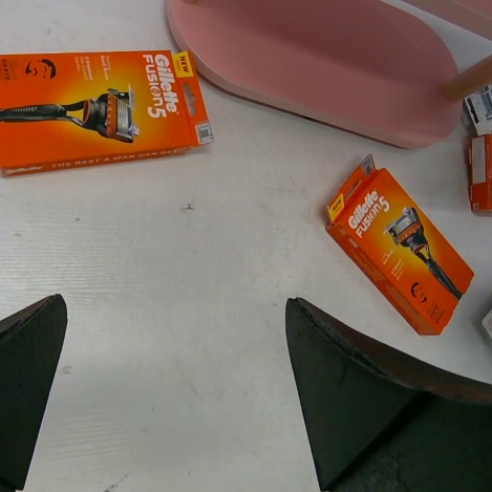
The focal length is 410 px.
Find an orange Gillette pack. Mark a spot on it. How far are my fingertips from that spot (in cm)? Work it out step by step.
Where the fingertips would meet: pixel (176, 304), depth: about 14.9 cm
Orange Gillette pack: pixel (378, 225), depth: about 45.0 cm
Ahead = object depth - fingertip depth = 45.0 - 14.9 = 30.1 cm
Right of the fingertips: about 21.0 cm
Down from the fingertips: about -5.2 cm
Total distance = sqrt(ahead^2 + right^2 + down^2) = sqrt(30.1^2 + 21.0^2 + (-5.2)^2) = 37.1 cm
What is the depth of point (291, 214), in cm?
44.2
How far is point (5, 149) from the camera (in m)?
0.331
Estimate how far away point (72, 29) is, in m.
0.393
